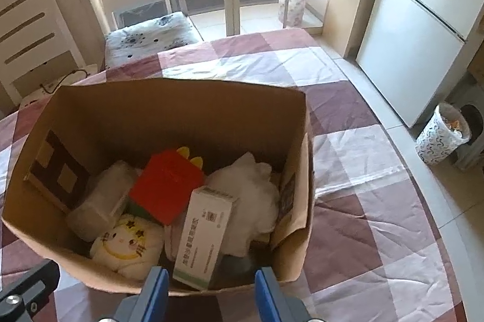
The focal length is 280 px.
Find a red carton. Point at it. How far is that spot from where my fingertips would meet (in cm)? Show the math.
Where the fingertips would meet: at (211, 276), depth: about 12.9 cm
Red carton: at (167, 182), depth: about 24.3 cm
Ahead = object depth - fingertip depth = 24.3 - 12.9 = 11.4 cm
Right of the fingertips: about -3.9 cm
Down from the fingertips: about -5.3 cm
Distance = sqrt(ahead^2 + right^2 + down^2) = sqrt(11.4^2 + (-3.9)^2 + (-5.3)^2) = 13.2 cm
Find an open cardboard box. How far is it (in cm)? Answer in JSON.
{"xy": [171, 102], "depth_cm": 23.2}
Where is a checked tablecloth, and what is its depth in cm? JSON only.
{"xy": [372, 249], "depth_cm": 30.2}
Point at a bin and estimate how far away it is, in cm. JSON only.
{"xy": [439, 133], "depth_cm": 94.3}
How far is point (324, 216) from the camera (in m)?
0.326
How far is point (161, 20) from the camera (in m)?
1.029
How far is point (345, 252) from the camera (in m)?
0.305
